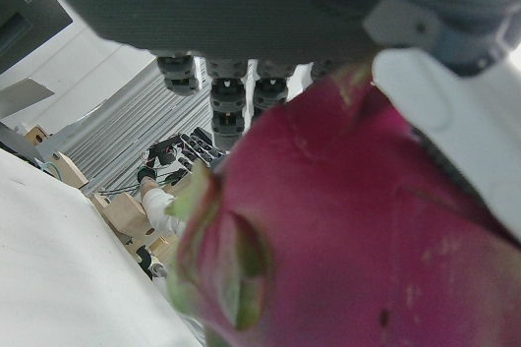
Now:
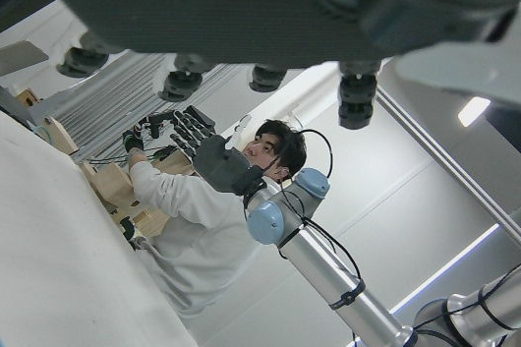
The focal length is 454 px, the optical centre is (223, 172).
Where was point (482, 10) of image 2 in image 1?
on the gripper
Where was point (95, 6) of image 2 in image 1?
on the gripper
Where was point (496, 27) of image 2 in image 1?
on the gripper
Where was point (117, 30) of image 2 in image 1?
on the gripper
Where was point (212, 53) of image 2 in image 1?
on the gripper
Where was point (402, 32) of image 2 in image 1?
on the gripper
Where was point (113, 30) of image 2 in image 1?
on the gripper
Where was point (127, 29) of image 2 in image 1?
on the gripper
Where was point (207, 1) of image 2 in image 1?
on the gripper
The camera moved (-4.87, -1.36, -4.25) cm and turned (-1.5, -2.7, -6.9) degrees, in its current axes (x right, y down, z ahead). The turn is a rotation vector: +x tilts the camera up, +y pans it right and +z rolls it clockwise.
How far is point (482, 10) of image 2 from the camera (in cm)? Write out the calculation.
Match in image 1: it moves with the camera, so can't triangulate
Estimated depth ≈ 7.3 cm
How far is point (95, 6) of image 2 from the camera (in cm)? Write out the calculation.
Match in image 1: it moves with the camera, so can't triangulate
Estimated depth ≈ 8.7 cm
